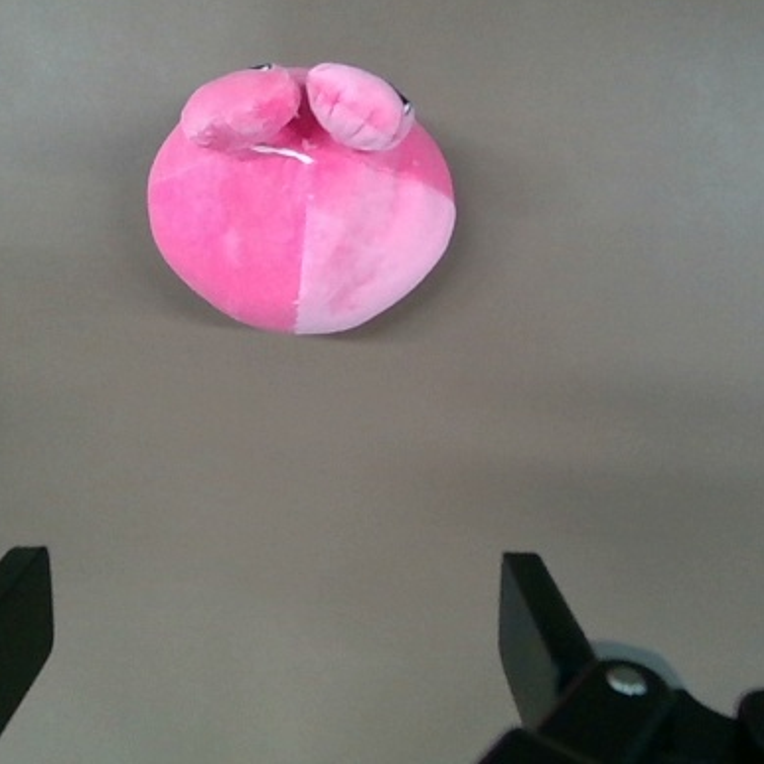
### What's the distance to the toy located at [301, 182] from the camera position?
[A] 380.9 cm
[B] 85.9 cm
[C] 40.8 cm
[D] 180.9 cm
[C] 40.8 cm

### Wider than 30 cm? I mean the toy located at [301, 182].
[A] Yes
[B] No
[B] No

